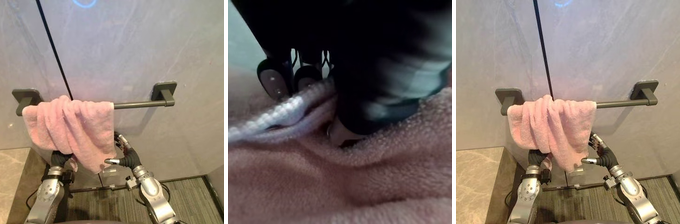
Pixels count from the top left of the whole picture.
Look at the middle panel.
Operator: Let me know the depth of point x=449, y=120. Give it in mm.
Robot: Depth: 76 mm.
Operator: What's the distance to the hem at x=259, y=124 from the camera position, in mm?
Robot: 88 mm or so.
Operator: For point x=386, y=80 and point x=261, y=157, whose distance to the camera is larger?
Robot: Point x=261, y=157, by depth.
